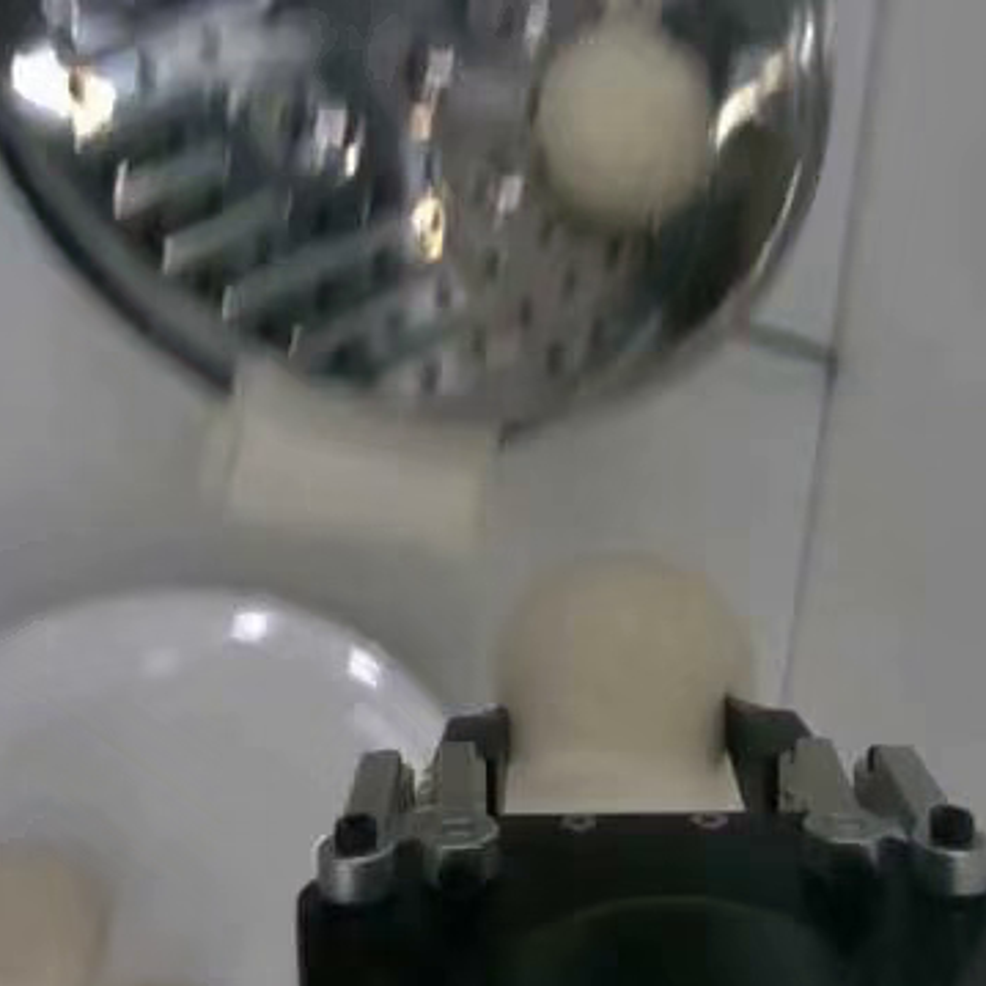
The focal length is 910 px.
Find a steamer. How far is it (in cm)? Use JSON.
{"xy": [383, 190], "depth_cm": 34.0}
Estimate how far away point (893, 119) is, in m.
0.618
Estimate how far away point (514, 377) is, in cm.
36.1
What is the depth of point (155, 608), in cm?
41.6
